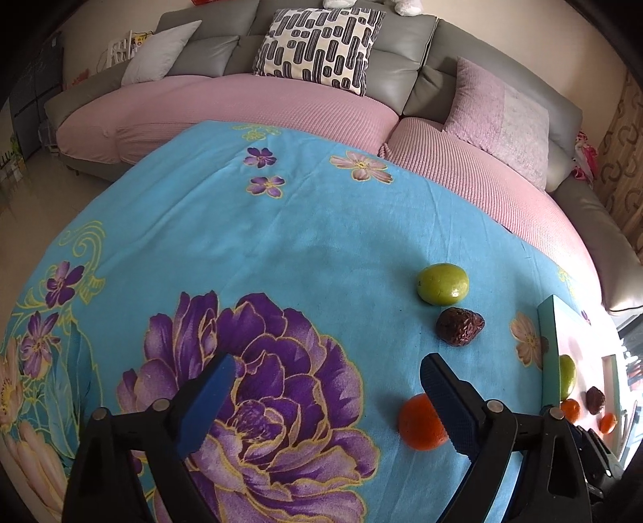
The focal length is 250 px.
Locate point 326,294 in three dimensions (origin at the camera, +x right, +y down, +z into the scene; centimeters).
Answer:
(0.1, 0.8, 18.9)

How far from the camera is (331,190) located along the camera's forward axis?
0.856 ft

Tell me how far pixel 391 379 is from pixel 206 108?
1.998ft

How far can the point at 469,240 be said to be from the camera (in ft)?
0.888

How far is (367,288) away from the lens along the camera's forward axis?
20.0cm

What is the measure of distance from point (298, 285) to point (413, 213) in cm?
17.1

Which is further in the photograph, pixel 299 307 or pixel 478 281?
pixel 478 281

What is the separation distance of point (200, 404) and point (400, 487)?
13.7 centimetres

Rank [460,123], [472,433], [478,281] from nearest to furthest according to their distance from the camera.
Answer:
[472,433], [478,281], [460,123]

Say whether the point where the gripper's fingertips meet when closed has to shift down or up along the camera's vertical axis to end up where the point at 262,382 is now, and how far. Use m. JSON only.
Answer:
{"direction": "down", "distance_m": 0.026}

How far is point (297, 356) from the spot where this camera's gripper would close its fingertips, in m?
0.033

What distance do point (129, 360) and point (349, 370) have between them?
0.154m

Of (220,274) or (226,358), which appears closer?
(226,358)

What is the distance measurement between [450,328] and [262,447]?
0.158 m

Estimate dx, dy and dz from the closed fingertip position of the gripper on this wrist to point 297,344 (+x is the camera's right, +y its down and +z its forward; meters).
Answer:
(-0.018, 0.005, 0.029)

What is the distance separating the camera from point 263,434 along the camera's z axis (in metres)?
0.125

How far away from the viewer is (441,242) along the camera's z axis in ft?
0.838

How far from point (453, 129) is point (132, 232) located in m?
0.770

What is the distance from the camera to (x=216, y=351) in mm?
144

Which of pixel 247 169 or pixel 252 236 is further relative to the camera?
pixel 247 169

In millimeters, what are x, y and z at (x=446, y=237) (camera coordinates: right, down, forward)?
(143, -55, 263)

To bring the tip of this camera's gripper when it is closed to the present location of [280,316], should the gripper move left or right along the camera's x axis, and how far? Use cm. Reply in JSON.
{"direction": "left", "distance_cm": 3.1}

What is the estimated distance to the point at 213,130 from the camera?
0.301 metres

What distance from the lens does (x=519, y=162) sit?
1.662ft

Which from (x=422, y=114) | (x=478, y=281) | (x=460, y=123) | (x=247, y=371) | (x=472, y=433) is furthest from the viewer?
(x=422, y=114)

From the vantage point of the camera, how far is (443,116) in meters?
0.645

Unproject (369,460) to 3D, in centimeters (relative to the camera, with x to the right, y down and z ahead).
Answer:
(2.8, 11.2, 12.6)
